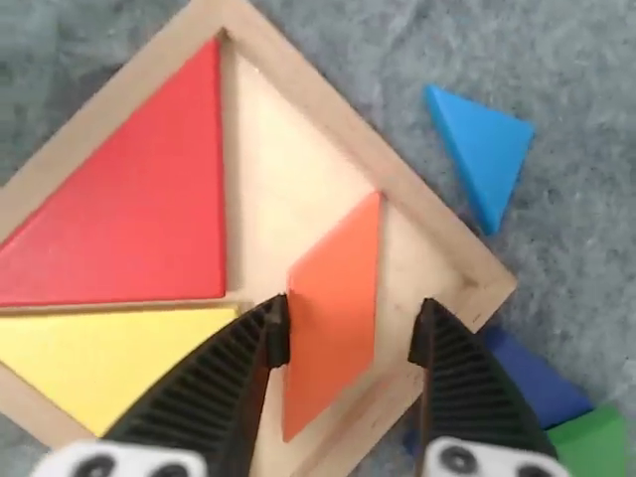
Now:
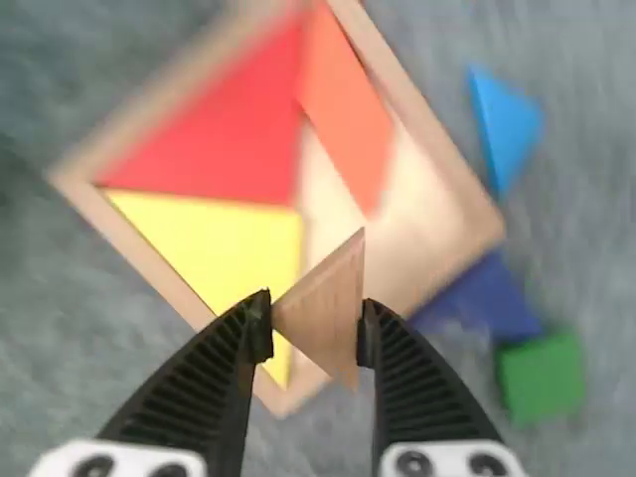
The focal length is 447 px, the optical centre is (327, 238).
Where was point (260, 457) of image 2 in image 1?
out of view
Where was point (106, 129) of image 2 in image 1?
out of view
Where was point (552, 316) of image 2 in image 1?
[591, 377]
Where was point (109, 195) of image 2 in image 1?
out of view
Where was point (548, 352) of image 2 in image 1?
[596, 431]
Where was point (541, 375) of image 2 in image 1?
[592, 462]
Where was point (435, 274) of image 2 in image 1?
hidden
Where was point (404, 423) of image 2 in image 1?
on the gripper
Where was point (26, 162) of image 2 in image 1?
out of view
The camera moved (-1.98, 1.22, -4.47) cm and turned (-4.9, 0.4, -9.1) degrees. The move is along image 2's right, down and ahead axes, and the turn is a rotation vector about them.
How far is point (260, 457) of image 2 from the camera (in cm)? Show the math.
In image 1: out of view, so can't triangulate
Estimated depth ≈ 19.1 cm
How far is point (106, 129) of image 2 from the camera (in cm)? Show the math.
In image 1: out of view, so can't triangulate
Estimated depth ≈ 16.2 cm
